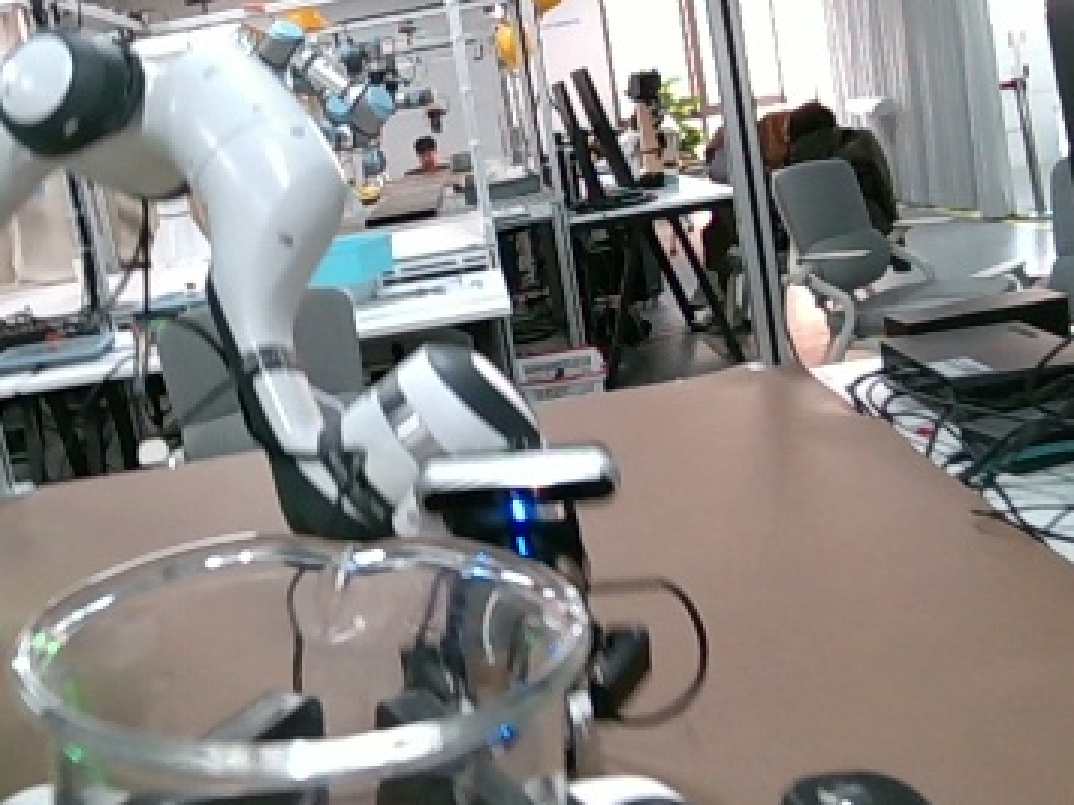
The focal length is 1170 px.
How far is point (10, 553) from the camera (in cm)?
145.1
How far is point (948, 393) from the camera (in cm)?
132.9
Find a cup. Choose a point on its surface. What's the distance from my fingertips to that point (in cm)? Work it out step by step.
Where the fingertips would meet: pixel (358, 712), depth: about 16.4 cm
Cup: pixel (312, 794), depth: about 10.1 cm
Forward = object depth - fingertip depth = 10.1 - 16.4 = -6.3 cm
Right of the fingertips: about 0.0 cm
Down from the fingertips: about -1.6 cm
Straight-line distance = sqrt(forward^2 + right^2 + down^2) = sqrt((-6.3)^2 + 0.0^2 + (-1.6)^2) = 6.5 cm
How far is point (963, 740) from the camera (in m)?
0.720
